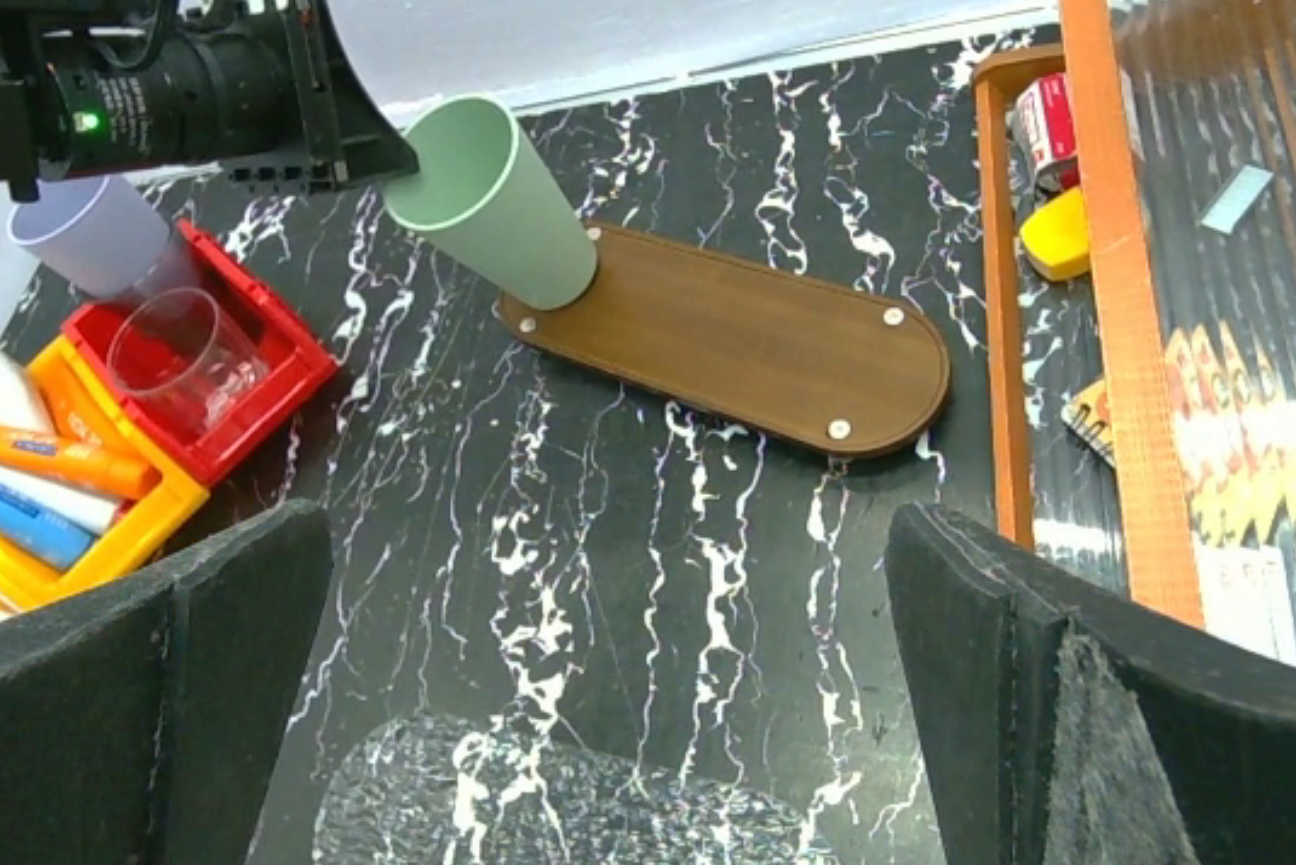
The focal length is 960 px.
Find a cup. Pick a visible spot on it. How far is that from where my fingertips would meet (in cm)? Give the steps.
Where the fingertips would meet: pixel (606, 519), depth: about 14.9 cm
Cup: pixel (488, 202), depth: about 51.7 cm
Forward = object depth - fingertip depth = 51.7 - 14.9 = 36.8 cm
Right of the fingertips: about -8.4 cm
Down from the fingertips: about -13.0 cm
Total distance = sqrt(forward^2 + right^2 + down^2) = sqrt(36.8^2 + (-8.4)^2 + (-13.0)^2) = 39.9 cm
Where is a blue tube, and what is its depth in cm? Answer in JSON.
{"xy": [23, 522], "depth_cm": 61.2}
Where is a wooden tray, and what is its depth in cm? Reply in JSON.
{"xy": [841, 371], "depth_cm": 52.7}
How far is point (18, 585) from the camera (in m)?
0.603
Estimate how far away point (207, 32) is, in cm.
42.8
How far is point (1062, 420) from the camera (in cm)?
49.8
